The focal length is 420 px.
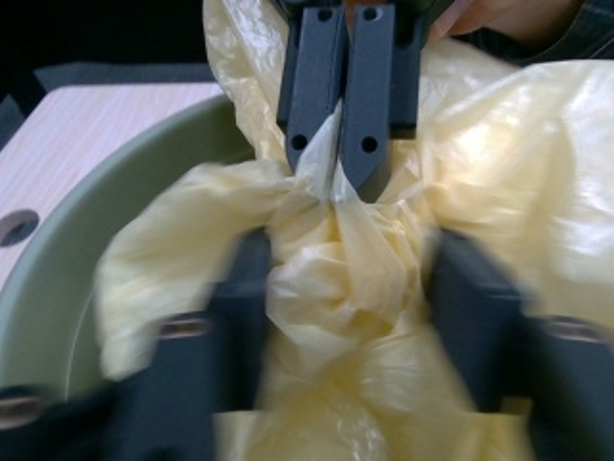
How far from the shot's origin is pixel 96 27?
4.577 ft

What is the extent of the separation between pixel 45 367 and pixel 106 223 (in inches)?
2.29

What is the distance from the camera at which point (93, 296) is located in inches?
6.47

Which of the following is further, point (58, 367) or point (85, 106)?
point (85, 106)

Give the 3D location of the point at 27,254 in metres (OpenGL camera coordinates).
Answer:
(-0.098, -0.008, -0.147)

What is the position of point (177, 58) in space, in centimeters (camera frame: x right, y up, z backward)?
(-44.9, 59.6, -144.9)

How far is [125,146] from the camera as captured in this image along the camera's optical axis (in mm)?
177

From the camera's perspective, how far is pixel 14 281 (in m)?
0.141

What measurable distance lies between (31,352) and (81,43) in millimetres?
1642

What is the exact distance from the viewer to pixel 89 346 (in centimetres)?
15.6

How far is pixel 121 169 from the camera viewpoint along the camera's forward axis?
6.84 inches

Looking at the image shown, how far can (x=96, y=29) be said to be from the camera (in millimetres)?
1404

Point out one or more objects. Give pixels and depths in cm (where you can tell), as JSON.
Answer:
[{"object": "bag", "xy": [570, 193]}, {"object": "bin", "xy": [60, 279], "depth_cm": 15.4}]

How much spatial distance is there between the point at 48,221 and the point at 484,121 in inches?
6.04

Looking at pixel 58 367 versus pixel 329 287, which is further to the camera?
pixel 58 367

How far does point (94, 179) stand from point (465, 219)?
140 millimetres

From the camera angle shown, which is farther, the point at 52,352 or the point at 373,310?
the point at 52,352

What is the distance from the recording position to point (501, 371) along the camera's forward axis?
0.073 meters
